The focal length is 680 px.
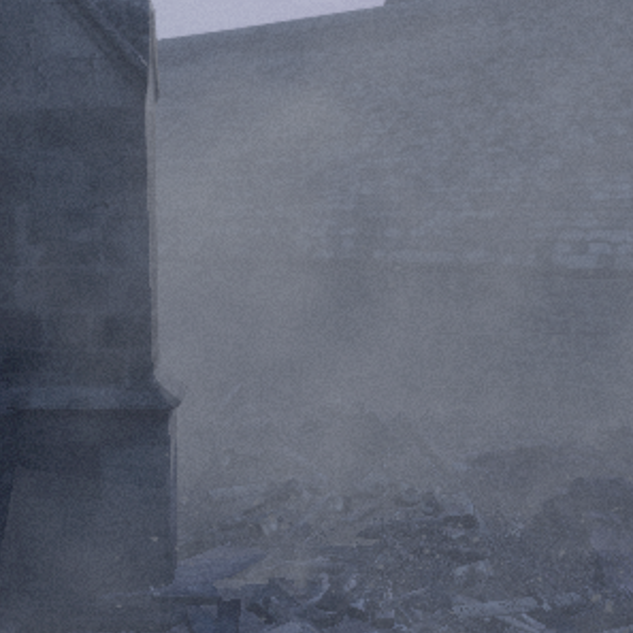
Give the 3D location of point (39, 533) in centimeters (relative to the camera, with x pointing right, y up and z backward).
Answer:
(-251, -196, -564)

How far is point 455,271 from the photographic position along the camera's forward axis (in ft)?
45.8

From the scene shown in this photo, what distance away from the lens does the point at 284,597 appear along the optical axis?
21.2 feet

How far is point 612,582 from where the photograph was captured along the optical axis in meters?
7.03

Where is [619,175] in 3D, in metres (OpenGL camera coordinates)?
(5.49, 2.45, -14.38)

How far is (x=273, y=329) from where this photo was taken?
15711mm

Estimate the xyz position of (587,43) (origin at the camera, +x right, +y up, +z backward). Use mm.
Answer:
(5730, 5765, -17312)

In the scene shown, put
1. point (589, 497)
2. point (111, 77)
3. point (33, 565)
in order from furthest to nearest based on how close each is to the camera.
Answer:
point (589, 497)
point (33, 565)
point (111, 77)

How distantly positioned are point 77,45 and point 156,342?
7.69 ft

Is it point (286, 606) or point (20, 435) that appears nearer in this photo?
point (20, 435)

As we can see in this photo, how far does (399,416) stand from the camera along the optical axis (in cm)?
1175

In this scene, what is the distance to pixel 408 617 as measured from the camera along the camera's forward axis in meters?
6.36

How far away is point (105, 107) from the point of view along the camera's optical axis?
534 centimetres

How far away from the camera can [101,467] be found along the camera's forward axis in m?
5.61

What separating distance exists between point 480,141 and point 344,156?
9.76 ft

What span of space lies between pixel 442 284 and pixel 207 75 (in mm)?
11315

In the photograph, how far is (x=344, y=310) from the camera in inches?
592

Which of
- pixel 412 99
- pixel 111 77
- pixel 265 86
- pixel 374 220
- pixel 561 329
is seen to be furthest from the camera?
pixel 265 86

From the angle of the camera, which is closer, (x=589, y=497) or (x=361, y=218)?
(x=589, y=497)

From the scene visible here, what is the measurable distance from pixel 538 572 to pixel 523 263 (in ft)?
24.5

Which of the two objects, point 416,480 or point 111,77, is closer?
point 111,77

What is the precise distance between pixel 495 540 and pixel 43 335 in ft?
17.3

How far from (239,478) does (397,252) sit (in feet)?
22.5
